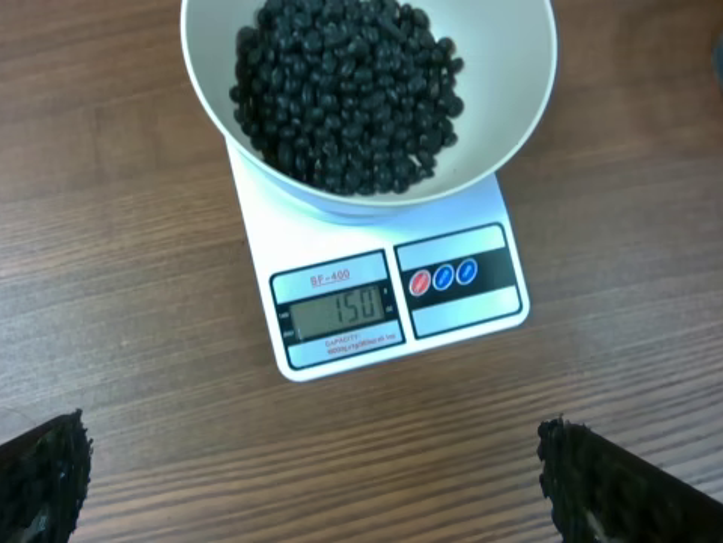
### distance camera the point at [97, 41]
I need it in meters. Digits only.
0.304

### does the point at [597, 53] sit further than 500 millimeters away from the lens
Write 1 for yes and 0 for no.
0

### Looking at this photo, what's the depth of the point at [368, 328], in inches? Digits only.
10.9

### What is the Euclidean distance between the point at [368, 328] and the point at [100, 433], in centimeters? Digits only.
16.2

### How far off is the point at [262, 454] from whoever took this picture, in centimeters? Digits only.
27.4

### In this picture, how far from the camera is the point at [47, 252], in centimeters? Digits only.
27.7

